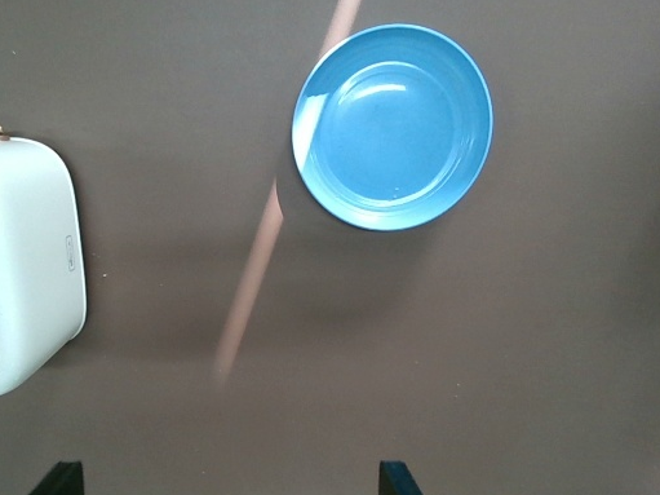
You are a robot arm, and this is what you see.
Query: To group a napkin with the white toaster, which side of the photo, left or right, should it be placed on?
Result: left
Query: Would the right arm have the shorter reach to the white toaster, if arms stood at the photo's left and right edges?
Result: no
